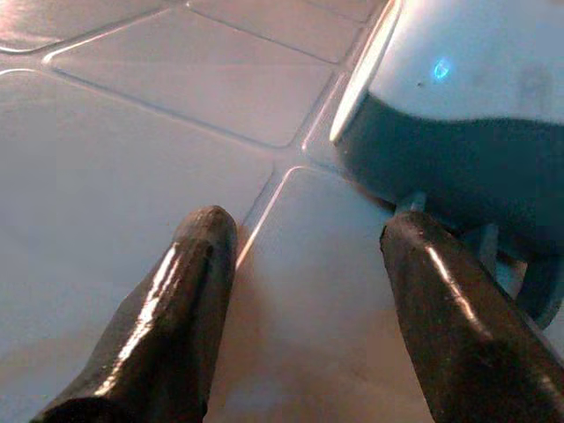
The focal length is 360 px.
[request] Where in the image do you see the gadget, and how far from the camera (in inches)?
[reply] 457,106, 3.4 in
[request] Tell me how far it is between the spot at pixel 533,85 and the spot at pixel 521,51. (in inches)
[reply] They're about 0.3 in apart.
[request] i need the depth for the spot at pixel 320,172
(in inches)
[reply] Approximately 5.4 in.
